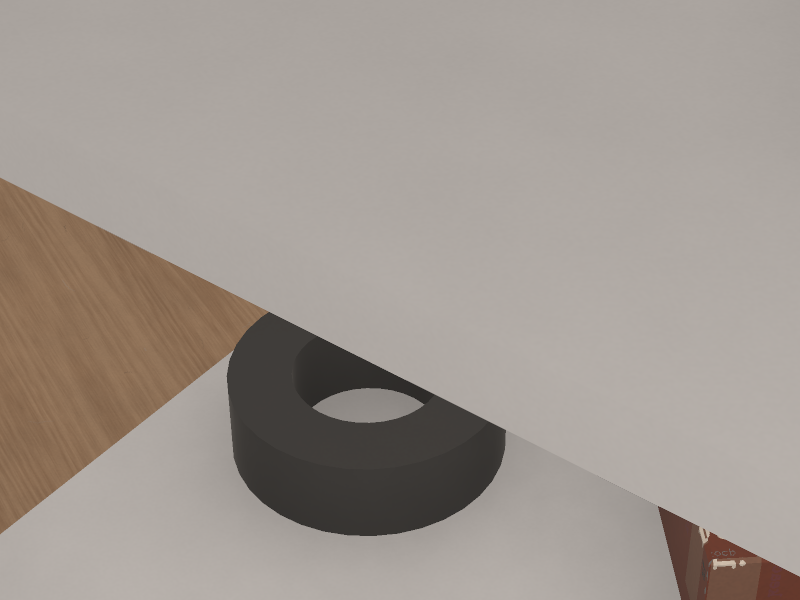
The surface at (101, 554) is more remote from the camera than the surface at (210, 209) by 0.14 m.
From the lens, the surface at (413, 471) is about 0.38 m away.
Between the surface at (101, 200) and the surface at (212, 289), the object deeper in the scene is the surface at (212, 289).
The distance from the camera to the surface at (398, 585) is 0.38 m.
